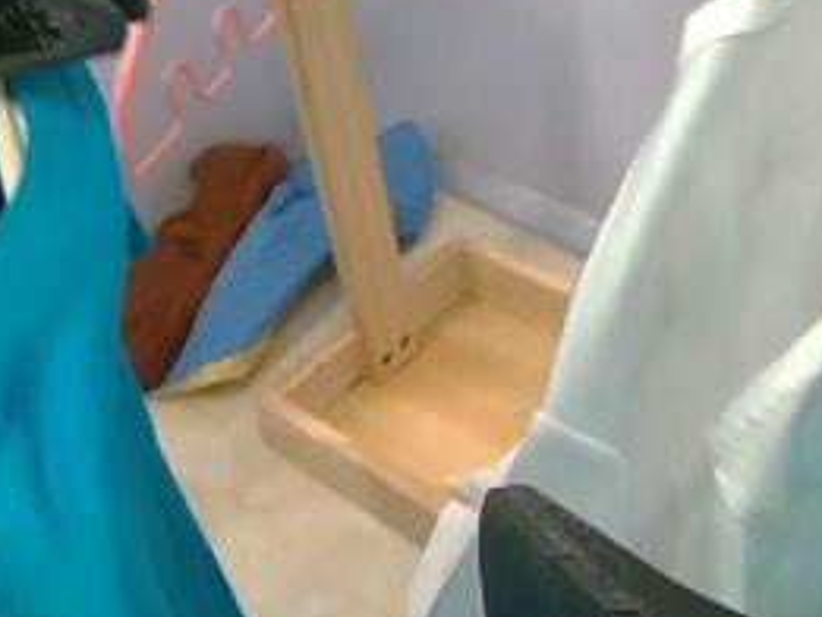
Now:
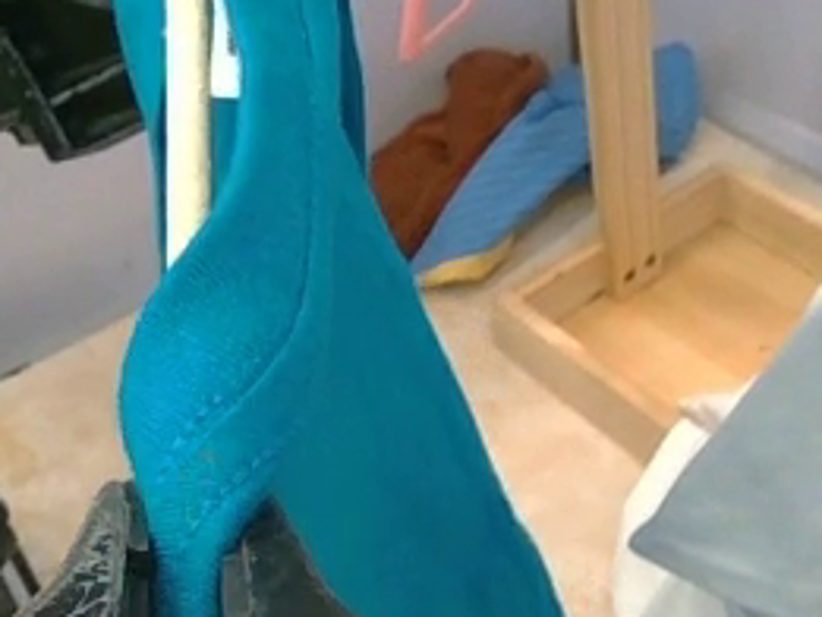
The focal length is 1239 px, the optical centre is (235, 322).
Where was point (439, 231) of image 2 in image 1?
[198, 332]
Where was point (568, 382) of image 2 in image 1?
[339, 474]
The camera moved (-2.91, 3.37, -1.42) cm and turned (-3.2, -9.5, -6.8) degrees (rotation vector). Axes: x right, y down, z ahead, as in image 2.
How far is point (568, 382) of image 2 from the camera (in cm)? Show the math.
In image 1: (339, 474)
Lens distortion: small
Without the rotation = (339, 474) rotated by (3.2, 9.5, 6.8) degrees = (534, 431)
Parallax in y = 431 - 382 = 49 px
Pixels from centre = 431 - 322 = 109 px
Depth = (focal length · move down - pixels from centre · move ahead) / parallax = (1239 · 3.37 - 109 · (-1.42)) / 49 = (4175.43 - (-154.78)) / 49 = 4330.21 / 49 = 88.4 cm
